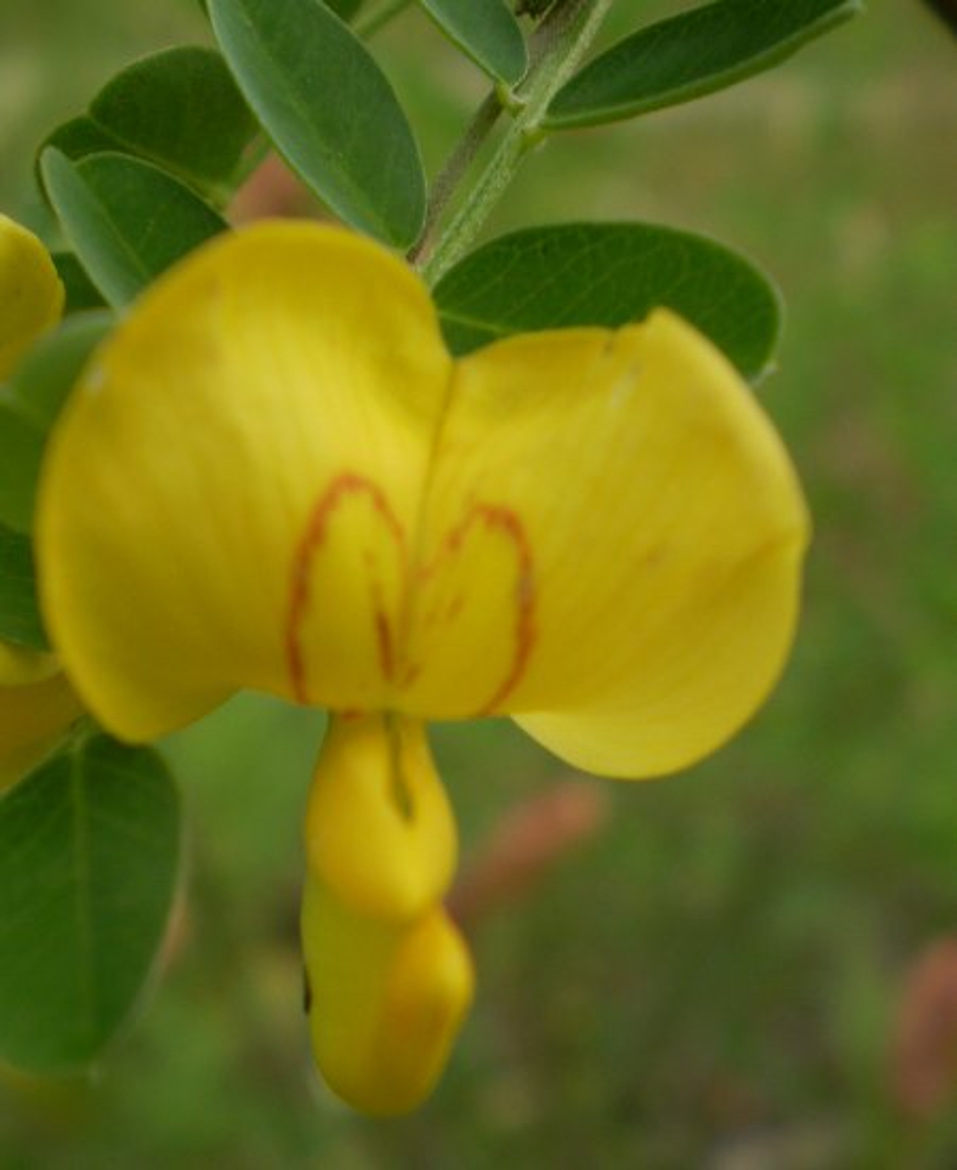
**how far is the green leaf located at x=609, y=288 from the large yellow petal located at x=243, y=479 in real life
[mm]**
Straight line: 19mm.

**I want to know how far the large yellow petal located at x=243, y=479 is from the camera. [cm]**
Around 8.9cm.

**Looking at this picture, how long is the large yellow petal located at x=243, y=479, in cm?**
Somewhere around 1.6cm.

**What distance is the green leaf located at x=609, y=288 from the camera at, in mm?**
Around 104mm.

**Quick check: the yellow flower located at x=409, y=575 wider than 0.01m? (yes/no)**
Yes

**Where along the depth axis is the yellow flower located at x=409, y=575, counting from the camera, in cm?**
About 9.5cm.

